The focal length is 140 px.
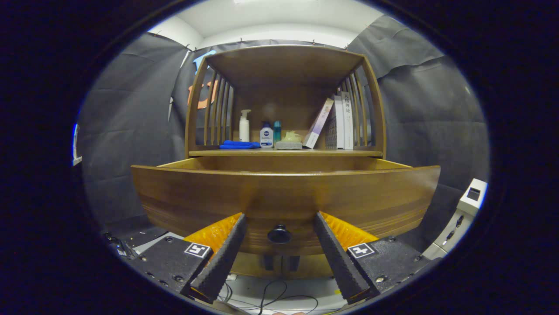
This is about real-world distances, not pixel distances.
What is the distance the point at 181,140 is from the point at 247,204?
119.8 cm

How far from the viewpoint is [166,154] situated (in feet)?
2.825

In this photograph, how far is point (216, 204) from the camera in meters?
0.152

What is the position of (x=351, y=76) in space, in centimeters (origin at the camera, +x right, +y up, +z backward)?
(28.5, 39.7, -43.6)

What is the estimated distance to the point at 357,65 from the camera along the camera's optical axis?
1.173 ft

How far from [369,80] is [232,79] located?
57.4cm

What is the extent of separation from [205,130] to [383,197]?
52.5cm

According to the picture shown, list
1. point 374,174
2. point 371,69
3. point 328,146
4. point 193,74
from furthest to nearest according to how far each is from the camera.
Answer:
point 193,74 → point 328,146 → point 371,69 → point 374,174

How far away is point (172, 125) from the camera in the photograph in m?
0.897

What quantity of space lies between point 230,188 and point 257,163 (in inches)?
9.59

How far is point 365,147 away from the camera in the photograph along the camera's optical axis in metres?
0.415

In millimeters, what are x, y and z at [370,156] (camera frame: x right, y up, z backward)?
(240, 9, -332)

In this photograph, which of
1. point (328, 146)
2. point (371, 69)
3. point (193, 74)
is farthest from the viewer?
point (193, 74)

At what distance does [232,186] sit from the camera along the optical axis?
148 millimetres

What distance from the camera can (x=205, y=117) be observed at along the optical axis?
41.9 centimetres

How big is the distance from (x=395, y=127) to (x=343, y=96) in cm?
61.4

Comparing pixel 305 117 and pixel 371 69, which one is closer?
pixel 371 69

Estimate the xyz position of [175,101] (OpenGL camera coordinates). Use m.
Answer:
(-0.973, 0.599, -0.865)

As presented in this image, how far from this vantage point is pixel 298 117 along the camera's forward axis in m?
0.664

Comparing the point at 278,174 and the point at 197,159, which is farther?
the point at 197,159

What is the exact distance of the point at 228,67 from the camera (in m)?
0.403

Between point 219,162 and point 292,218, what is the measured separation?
1.070 feet
